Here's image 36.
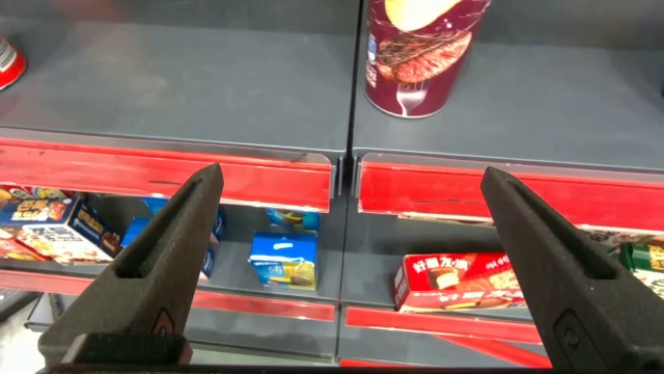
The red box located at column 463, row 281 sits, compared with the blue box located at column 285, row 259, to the right in the photo.
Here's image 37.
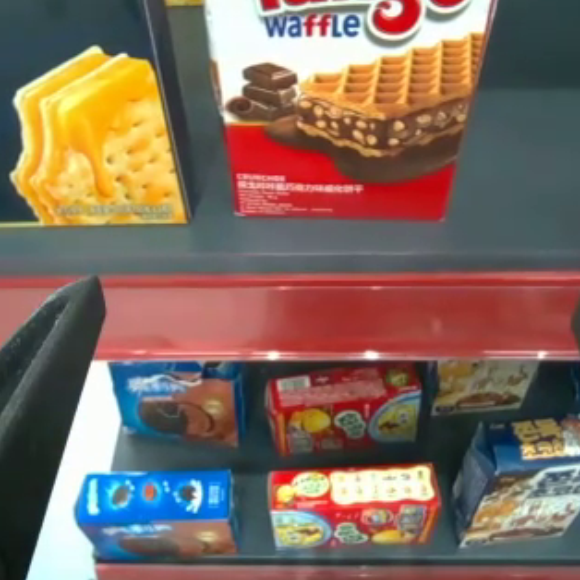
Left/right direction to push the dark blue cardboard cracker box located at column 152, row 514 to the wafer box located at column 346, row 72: right.
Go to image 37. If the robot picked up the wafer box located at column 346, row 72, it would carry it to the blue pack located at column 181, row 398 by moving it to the left in the frame.
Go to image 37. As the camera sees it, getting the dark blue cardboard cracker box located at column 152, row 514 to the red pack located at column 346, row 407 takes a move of 16 centimetres right, 8 centimetres up and 6 centimetres forward.
